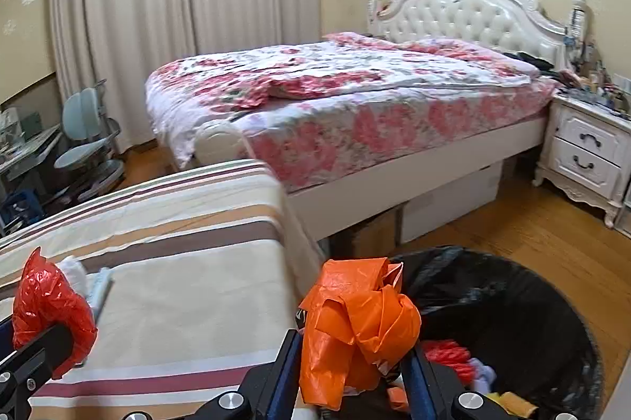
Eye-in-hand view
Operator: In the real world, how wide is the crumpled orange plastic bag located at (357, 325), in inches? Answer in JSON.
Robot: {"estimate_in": 1.4}
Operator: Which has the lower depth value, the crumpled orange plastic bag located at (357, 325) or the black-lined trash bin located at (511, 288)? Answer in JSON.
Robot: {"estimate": "crumpled orange plastic bag"}
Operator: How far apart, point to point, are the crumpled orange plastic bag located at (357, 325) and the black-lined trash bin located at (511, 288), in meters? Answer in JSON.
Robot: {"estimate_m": 0.299}
